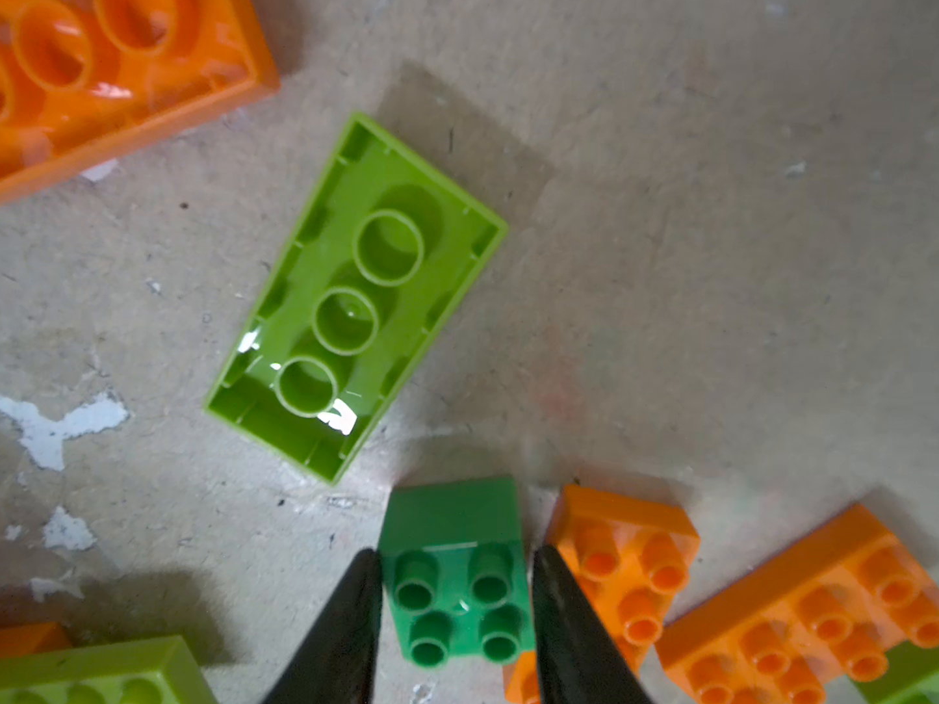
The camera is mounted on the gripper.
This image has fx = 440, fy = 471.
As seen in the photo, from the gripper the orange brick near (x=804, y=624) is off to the right.
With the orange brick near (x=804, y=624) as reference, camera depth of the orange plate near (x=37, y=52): closer.
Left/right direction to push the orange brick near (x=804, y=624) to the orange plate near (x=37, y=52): left.
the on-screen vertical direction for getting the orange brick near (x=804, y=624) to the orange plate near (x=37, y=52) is up
